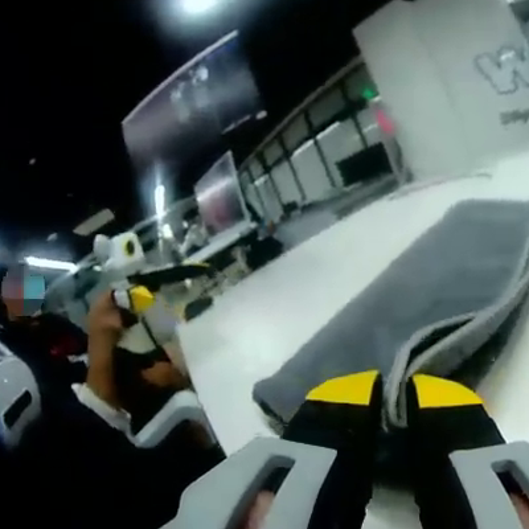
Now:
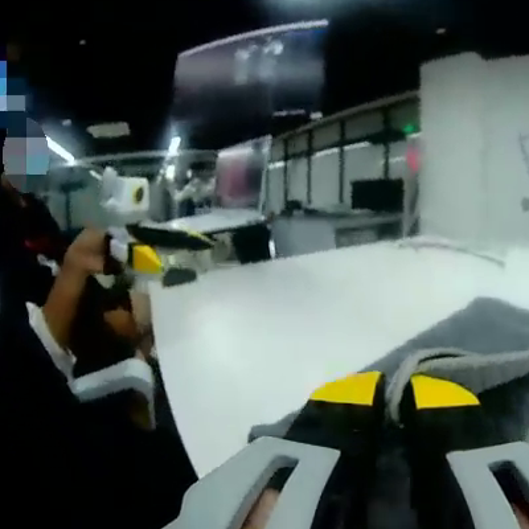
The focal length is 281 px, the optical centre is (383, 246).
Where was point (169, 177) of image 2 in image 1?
[169, 236]
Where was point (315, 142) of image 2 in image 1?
[287, 143]
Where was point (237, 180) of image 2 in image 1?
[219, 203]
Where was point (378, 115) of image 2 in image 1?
[337, 93]
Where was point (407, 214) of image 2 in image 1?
[398, 172]
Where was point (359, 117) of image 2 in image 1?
[319, 101]
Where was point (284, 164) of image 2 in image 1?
[269, 176]
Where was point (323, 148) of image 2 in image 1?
[298, 146]
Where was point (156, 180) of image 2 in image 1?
[158, 244]
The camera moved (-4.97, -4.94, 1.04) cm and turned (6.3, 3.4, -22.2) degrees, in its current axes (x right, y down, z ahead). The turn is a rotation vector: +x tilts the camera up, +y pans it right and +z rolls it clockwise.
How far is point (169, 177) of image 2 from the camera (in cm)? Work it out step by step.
Match in image 1: (169, 236)
Lens distortion: too large to triangulate
Estimated depth: about 386.5 cm
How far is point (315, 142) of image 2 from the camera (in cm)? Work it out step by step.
Match in image 1: (287, 143)
Lens distortion: too large to triangulate
Estimated depth: about 514.8 cm
